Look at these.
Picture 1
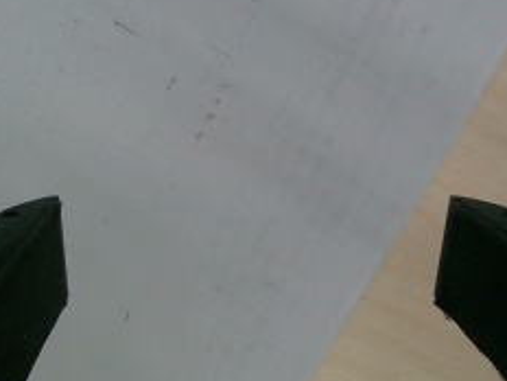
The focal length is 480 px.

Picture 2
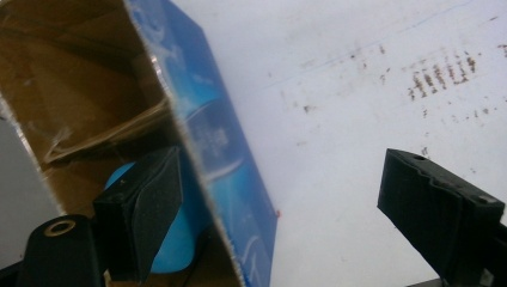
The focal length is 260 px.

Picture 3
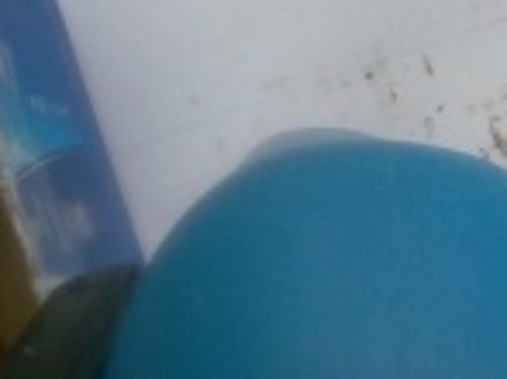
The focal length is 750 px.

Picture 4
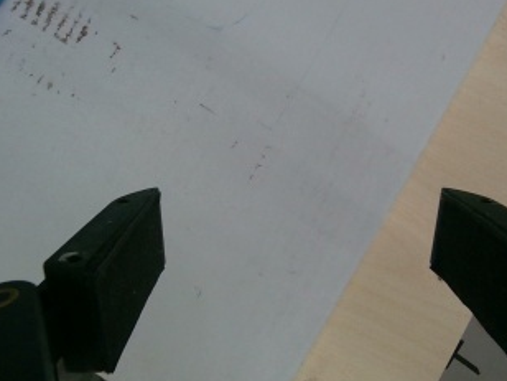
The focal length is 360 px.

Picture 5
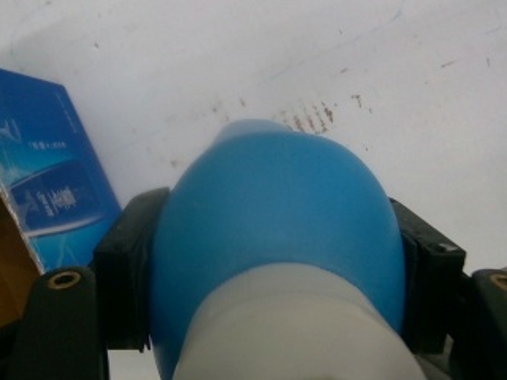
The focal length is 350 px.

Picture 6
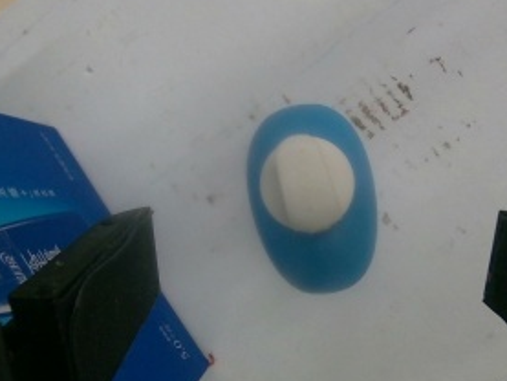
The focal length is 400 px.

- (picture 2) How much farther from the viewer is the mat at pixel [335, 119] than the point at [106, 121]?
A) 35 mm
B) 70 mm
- B
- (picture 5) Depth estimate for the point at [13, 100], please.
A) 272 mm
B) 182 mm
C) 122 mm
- A
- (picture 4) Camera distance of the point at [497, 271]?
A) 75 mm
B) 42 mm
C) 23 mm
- A
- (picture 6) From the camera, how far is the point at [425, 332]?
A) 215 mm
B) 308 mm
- B
